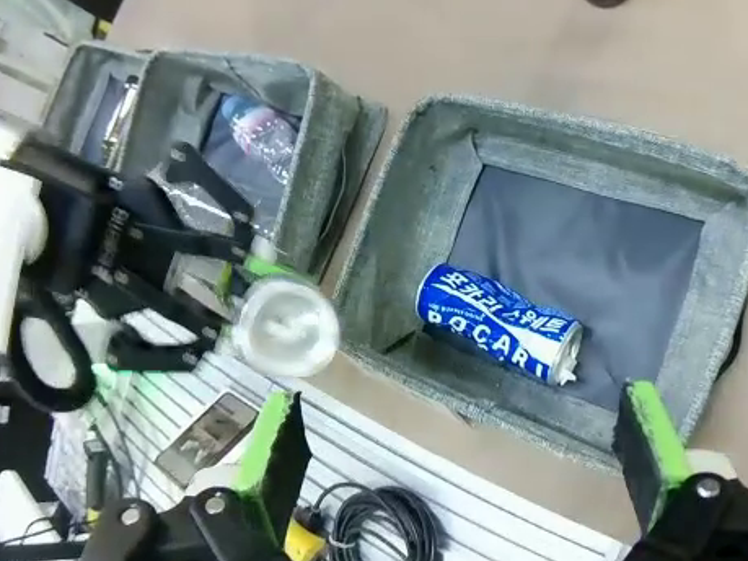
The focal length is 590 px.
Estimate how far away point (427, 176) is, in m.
0.522
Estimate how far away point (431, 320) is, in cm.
46.7
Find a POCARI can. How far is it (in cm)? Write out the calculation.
Location: (499, 320)
Edge pixels: (420, 285), (578, 360)
Apparent span = √((578 − 420)² + (360 − 285)²) = 175 px
Actual span ≈ 13.6 cm
Depth = focal length × actual span ÷ apparent span = 590 × 13.6 ÷ 175 = 45.9 cm
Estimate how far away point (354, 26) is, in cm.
64.2
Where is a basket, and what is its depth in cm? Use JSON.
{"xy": [572, 137], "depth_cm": 43.4}
